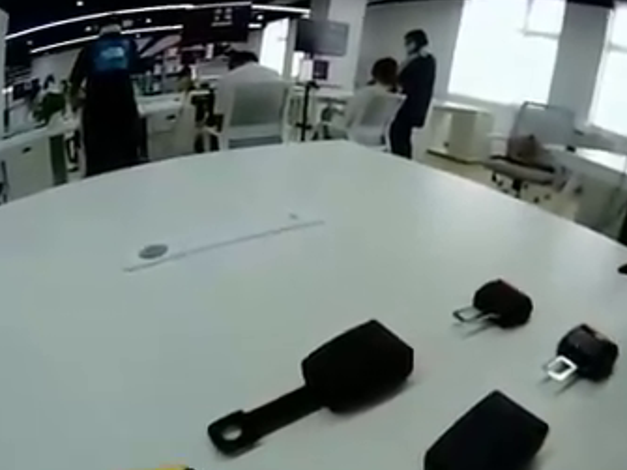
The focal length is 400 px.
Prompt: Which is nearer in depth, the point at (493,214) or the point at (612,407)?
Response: The point at (612,407).

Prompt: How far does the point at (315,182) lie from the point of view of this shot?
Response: Roughly 78.5 centimeters.

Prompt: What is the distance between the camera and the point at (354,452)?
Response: Roughly 22.4 centimeters.

